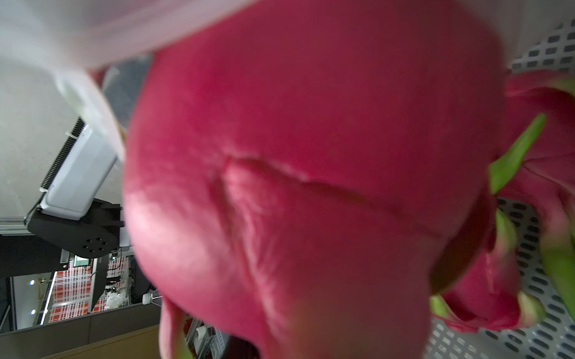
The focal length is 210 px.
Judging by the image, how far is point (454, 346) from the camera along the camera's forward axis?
25.6cm

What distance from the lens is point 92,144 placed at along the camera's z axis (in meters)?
0.296

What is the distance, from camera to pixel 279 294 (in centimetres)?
6.3

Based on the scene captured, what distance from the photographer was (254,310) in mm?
65

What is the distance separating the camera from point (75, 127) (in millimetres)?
296

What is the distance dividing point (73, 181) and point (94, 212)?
0.069 m

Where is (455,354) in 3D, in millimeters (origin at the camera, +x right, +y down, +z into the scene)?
(197, 192, 250)

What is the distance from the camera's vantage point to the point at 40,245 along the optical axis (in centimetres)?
30.5

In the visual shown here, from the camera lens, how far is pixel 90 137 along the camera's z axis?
0.292 meters

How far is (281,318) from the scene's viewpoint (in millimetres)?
62

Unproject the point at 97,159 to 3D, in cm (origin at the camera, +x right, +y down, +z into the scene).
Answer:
(-29.4, -2.9, 30.8)

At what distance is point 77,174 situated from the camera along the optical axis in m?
0.301

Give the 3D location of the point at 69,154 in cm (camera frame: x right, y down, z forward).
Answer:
(-32.6, -3.5, 29.5)
